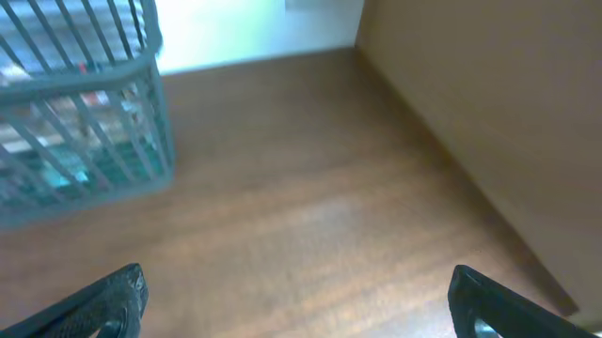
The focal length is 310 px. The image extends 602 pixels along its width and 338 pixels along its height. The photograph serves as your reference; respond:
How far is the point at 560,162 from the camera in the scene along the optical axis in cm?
46.5

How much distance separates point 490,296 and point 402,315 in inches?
17.41

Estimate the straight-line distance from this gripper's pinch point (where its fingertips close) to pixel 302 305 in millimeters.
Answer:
403

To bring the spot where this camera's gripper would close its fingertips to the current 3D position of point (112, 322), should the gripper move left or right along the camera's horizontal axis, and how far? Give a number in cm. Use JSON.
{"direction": "left", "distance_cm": 4.9}

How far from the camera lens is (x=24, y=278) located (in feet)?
1.500

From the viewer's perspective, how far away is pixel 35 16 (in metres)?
0.500

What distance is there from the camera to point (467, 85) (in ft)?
1.951

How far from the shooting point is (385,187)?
23.81 inches

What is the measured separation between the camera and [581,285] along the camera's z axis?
1.558 feet

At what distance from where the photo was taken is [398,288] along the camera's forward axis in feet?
1.587

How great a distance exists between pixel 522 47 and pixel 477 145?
192 mm

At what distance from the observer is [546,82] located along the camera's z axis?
459mm

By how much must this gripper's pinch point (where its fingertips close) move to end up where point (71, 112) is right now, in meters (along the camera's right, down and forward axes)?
(-0.273, -0.103, 0.270)

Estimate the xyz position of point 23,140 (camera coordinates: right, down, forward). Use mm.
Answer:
(-337, -34, 372)

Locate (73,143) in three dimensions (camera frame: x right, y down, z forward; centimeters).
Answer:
(-29.8, -3.3, 40.1)

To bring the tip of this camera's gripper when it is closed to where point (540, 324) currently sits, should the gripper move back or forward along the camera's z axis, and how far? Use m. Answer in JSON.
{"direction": "back", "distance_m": 0.034}

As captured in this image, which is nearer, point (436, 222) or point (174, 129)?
point (436, 222)

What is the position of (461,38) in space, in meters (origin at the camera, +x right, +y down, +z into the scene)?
(0.313, -0.251, 0.582)

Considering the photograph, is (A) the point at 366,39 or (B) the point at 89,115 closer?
(B) the point at 89,115

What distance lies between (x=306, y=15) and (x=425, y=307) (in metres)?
0.729

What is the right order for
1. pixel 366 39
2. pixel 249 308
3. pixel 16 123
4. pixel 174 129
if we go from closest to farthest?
pixel 16 123
pixel 249 308
pixel 174 129
pixel 366 39

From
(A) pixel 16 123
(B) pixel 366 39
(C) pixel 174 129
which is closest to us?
(A) pixel 16 123

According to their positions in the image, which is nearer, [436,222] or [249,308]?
[249,308]

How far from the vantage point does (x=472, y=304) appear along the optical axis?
8.2 cm

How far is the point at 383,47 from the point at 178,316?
0.770 metres

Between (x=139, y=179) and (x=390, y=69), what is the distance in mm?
657

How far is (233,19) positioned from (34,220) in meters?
0.586
